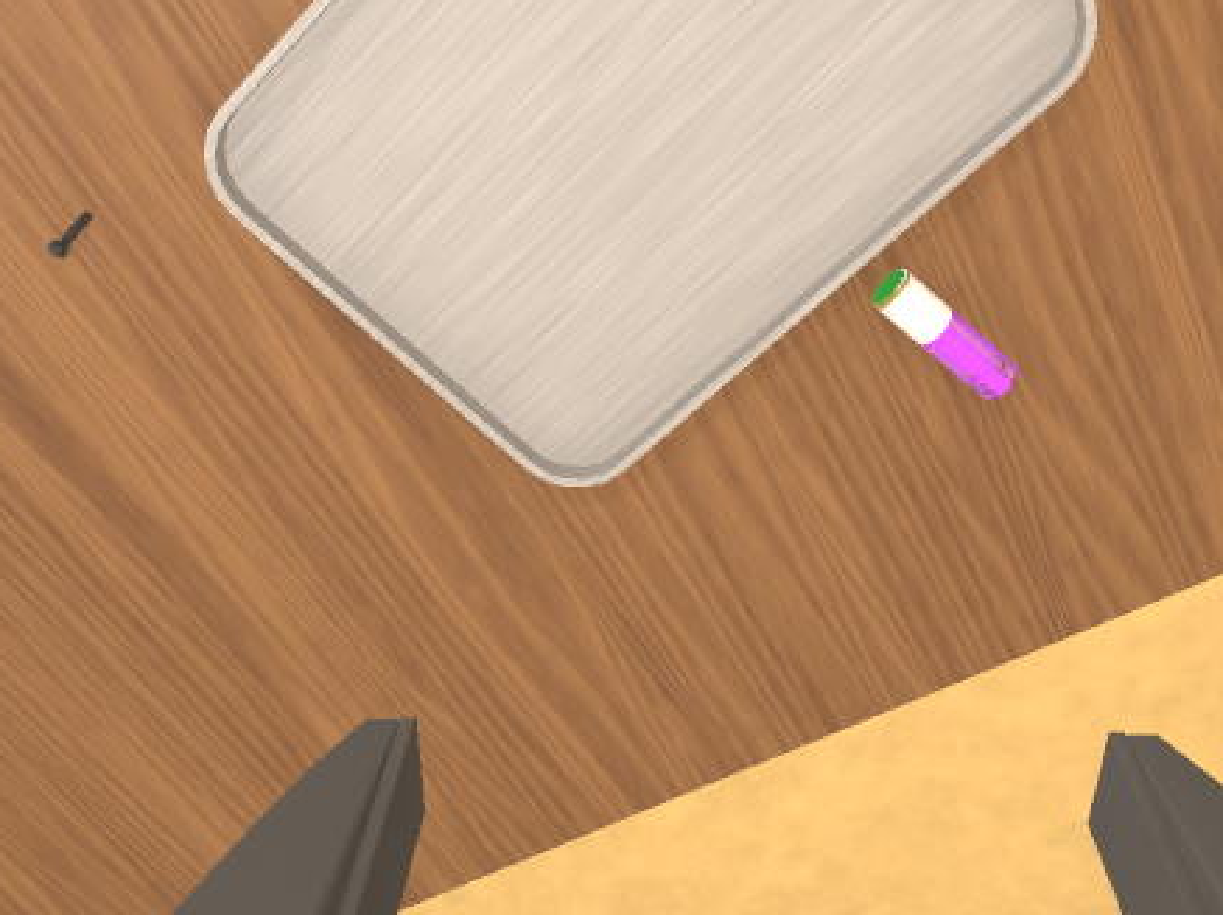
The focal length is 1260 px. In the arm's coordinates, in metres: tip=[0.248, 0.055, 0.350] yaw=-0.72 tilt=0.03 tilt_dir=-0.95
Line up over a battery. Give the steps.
Battery: pixel (944, 334)
Where the gripper would land: (691, 160)
Error right in the picture ≈ 0.077 m
Error up in the picture ≈ -0.048 m
Picture right, in the arm's axes = (cos(yaw), sin(yaw)) = (cos(-0.72), sin(-0.72)) = (0.752, -0.659)
Picture up, in the arm's axes = (-sin(yaw), cos(yaw)) = (0.659, 0.752)
Move = error right × picture right + error up × picture up = 0.077 × (0.752, -0.659) + (-0.048) × (0.659, 0.752) = (0.026, -0.087) m
Goal = tip + move = (0.248, 0.055) + (0.026, -0.087) = (0.274, -0.032) m
Length of the move = √(0.026² + (-0.087)²) = 0.091 m
Lined up before the move (within 0.02 m)? 0.091 ≥ 0.02, so no
